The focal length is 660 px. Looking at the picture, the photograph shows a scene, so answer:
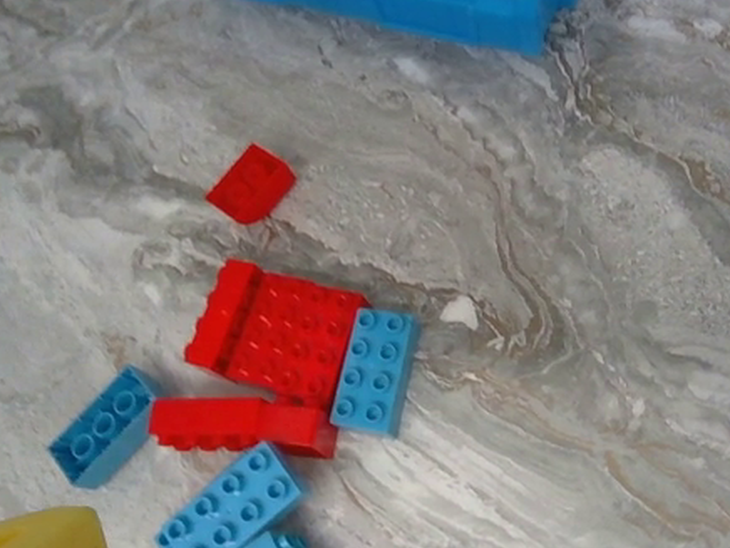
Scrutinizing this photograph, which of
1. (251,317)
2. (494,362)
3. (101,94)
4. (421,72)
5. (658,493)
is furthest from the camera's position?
(101,94)

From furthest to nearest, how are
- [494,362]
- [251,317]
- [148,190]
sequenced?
[148,190]
[251,317]
[494,362]

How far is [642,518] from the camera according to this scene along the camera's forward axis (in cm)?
29.0

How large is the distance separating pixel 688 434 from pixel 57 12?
589mm

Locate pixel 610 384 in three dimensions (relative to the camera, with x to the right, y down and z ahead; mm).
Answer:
(124, 56, 319)

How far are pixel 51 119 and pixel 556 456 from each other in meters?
0.45

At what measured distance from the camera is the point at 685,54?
38.2cm

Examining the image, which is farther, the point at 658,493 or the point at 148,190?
the point at 148,190

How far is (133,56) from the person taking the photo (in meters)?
0.53

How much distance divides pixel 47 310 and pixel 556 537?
351 millimetres

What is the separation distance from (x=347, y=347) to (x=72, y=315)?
0.20 metres

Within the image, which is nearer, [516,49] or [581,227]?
[581,227]

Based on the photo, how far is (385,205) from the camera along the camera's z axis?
0.40 m

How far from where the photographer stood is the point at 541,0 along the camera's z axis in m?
0.36

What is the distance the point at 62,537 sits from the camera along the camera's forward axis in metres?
0.09

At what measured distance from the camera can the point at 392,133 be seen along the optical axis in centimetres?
42.4

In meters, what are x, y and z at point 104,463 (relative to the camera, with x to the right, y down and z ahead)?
(-0.143, 0.105, 0.371)

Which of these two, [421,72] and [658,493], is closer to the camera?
[658,493]

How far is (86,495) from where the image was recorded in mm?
386

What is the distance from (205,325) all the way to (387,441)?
4.68 inches

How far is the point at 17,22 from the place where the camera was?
596 mm

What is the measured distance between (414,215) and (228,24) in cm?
23.8

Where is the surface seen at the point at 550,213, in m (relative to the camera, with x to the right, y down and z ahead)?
(0.106, -0.034, 0.367)
